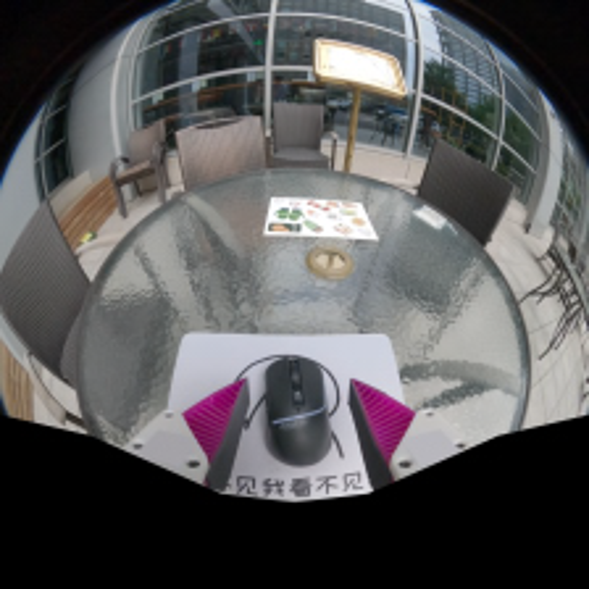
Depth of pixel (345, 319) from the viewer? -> Looks like 294 mm.
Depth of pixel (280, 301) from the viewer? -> Looks like 311 mm.
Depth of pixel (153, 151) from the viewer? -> Looks like 1662 mm.
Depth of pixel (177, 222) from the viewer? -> Looks like 444 mm.
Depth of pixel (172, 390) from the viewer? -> Looks like 221 mm.
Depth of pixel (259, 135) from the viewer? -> Looks like 1076 mm.
